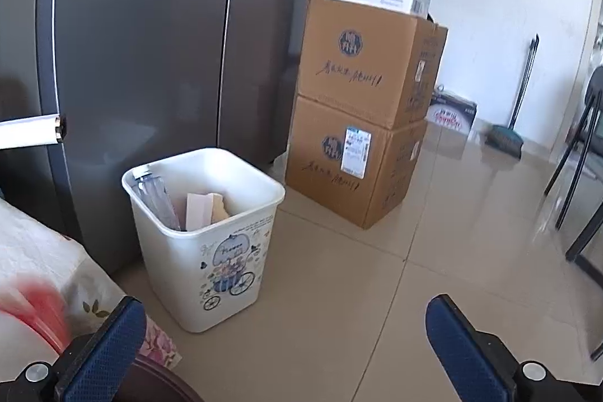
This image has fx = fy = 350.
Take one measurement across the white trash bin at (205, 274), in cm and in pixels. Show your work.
Real size ≈ 32.7 cm
Edge pixels: (193, 151), (238, 311)
Size in pixels = sqrt((238 - 193)^2 + (311 - 151)^2) = 166 px
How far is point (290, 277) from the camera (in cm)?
78.9
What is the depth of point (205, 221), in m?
0.639
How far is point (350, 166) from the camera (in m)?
0.955
